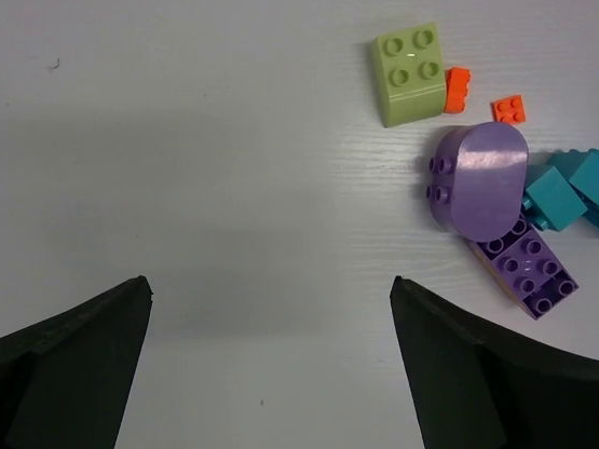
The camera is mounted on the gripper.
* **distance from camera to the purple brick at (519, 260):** 24 centimeters
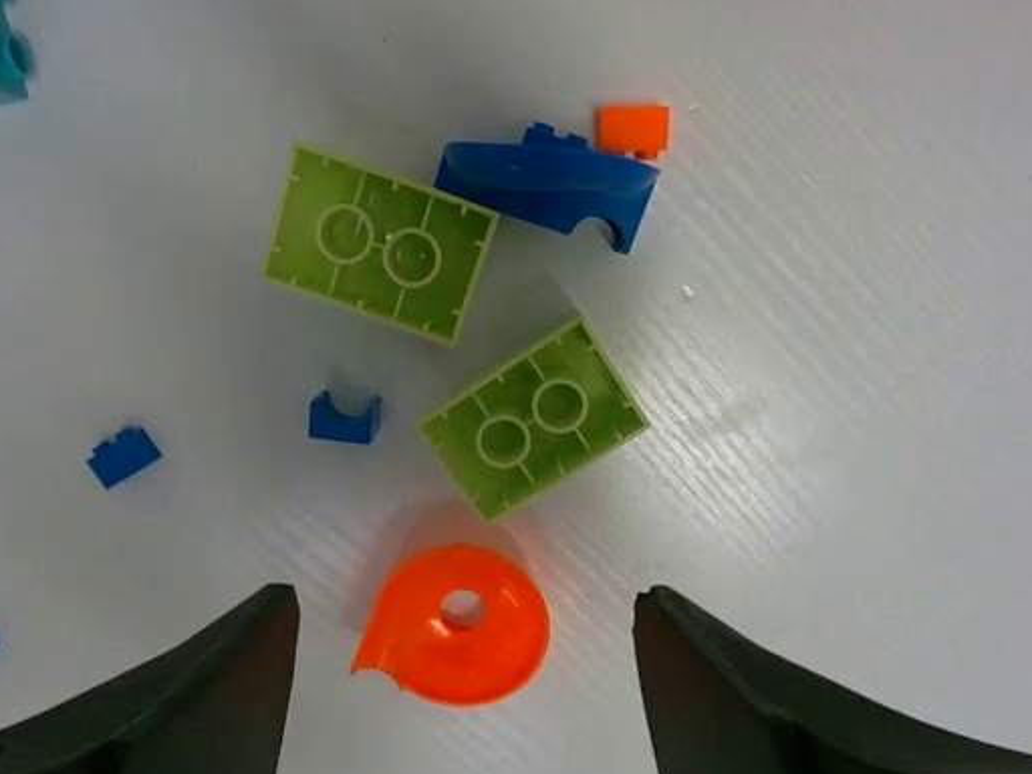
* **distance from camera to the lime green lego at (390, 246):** 18 centimeters
